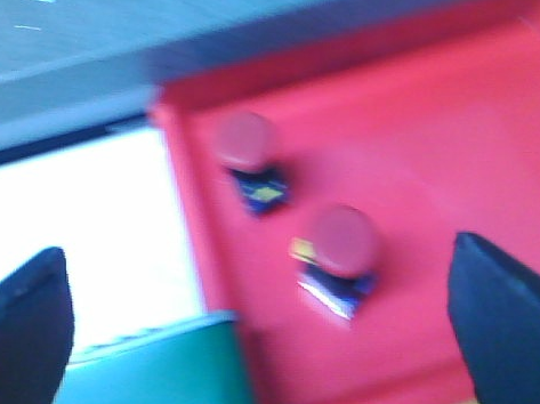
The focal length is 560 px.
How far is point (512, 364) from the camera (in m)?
0.091
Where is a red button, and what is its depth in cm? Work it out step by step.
Location: (343, 236)
Edge pixels: (333, 206), (357, 278)
Size in the image = sqrt((357 - 333)**2 + (278 - 206)**2) = 76 px
Real size ~ 3.8 cm
Depth = focal length * real size / size in the image = 560 * 3.8 / 76 = 28.0 cm
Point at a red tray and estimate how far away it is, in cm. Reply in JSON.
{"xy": [469, 114], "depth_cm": 41.2}
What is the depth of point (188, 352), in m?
0.275
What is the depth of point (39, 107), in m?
0.370
